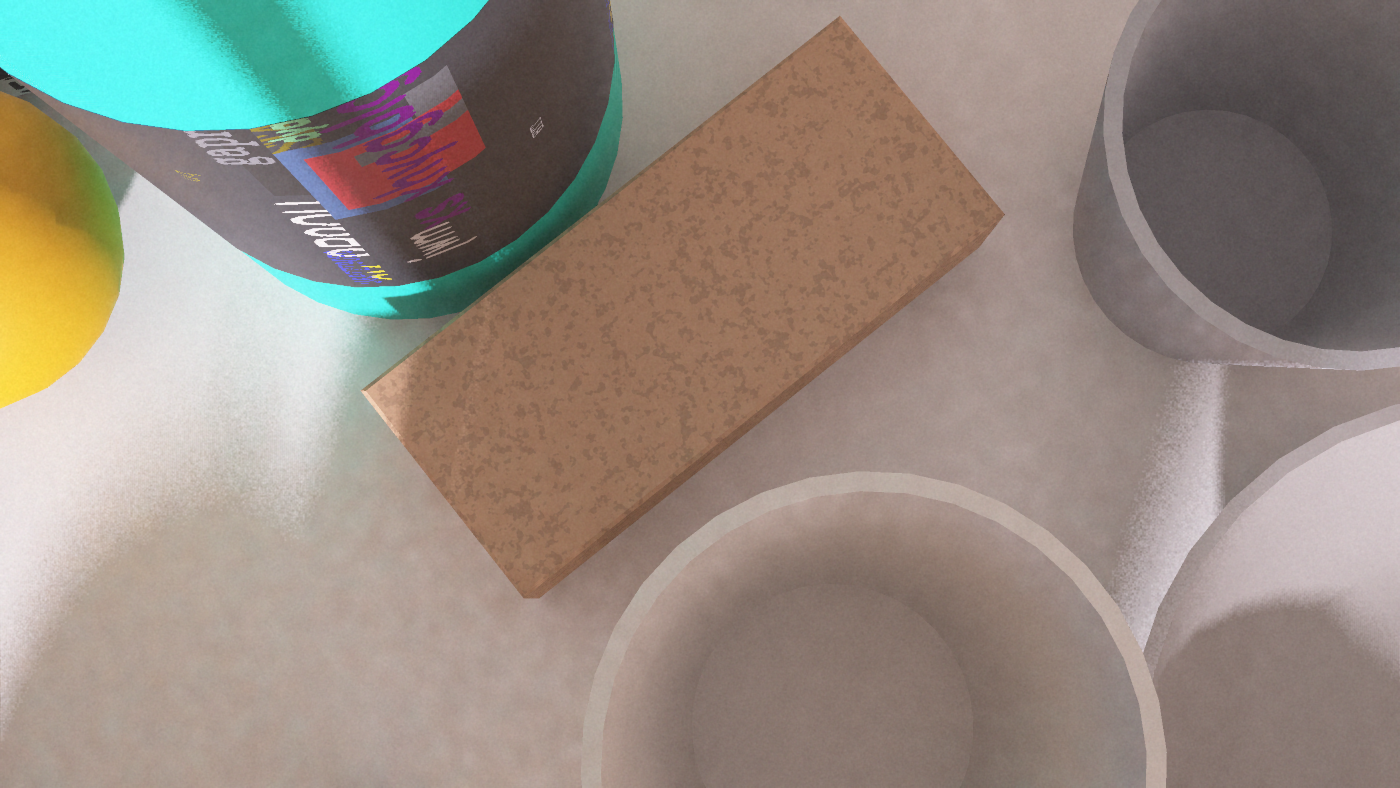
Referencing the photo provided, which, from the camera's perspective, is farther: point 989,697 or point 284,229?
point 989,697

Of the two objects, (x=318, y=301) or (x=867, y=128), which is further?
(x=318, y=301)

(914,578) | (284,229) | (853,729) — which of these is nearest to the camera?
(284,229)

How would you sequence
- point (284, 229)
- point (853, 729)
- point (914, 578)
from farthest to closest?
point (853, 729)
point (914, 578)
point (284, 229)

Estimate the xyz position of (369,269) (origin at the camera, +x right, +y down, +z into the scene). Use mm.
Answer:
(-57, -21, 327)

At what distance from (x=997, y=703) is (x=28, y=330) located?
0.19m

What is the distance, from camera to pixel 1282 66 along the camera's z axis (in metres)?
0.36

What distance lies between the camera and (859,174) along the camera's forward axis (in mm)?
353

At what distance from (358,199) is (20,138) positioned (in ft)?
0.33

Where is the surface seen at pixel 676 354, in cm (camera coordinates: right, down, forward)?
(-0.4, -0.7, 34.9)

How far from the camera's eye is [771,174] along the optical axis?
0.35m

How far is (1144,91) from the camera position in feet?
1.17

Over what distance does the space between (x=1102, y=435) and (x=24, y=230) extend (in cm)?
20.8

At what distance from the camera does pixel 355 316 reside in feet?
1.26

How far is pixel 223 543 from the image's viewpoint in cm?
38.0

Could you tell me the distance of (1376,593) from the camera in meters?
0.38

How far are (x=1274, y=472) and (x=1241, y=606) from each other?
3.2cm

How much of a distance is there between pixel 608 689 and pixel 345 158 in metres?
0.09

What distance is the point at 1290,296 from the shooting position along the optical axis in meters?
0.38

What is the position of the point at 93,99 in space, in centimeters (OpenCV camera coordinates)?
(-7.0, -3.4, 22.1)

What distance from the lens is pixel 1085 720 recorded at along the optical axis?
0.31m

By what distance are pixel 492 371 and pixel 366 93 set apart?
12.2cm
